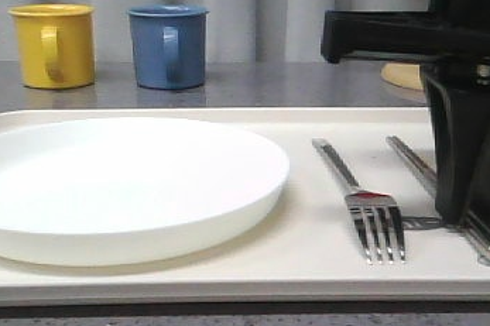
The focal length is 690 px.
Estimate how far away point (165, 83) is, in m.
0.631
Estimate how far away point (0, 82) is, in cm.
78.1
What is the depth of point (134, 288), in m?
0.259
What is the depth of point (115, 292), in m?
0.260
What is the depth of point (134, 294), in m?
0.261
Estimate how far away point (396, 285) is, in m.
0.260
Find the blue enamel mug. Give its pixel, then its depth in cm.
(168, 41), 60.0 cm
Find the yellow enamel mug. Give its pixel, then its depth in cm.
(54, 40), 60.6 cm
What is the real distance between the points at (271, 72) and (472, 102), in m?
0.569
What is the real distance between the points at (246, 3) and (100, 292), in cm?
57.0
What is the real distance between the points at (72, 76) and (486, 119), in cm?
43.7
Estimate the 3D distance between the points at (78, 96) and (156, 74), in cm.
7.6
